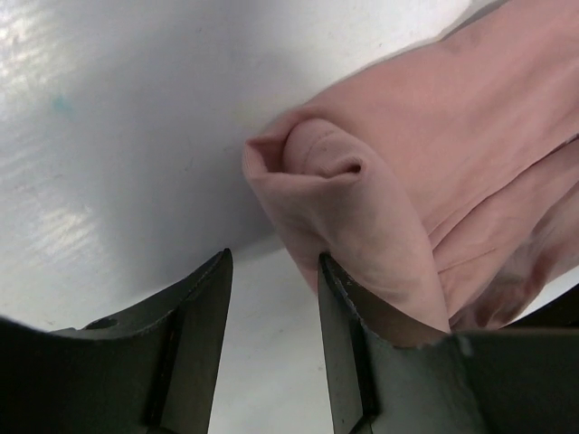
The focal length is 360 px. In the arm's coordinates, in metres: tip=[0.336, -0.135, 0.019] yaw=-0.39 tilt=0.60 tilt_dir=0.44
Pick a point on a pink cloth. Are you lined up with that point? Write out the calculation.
Pink cloth: at (427, 171)
Where the gripper would land, going straight down: (264, 248)
Gap right in the picture: about 0.078 m
Gap up in the picture: about 0.030 m
Picture right, in the arm's axes = (cos(yaw), sin(yaw)) = (cos(-0.39), sin(-0.39)) = (0.925, -0.380)
Picture up, in the arm's axes = (-sin(yaw), cos(yaw)) = (0.380, 0.925)
Move = gap right * picture right + gap up * picture up = 0.078 * (0.925, -0.380) + 0.030 * (0.380, 0.925) = (0.084, -0.002) m
New position = tip + move = (0.336, -0.135) + (0.084, -0.002) = (0.420, -0.137) m
Distance to move = sqrt(0.084^2 + (-0.002)^2) = 0.084 m
Lined up (within 0.02 m)? 0.084 >= 0.02, so no
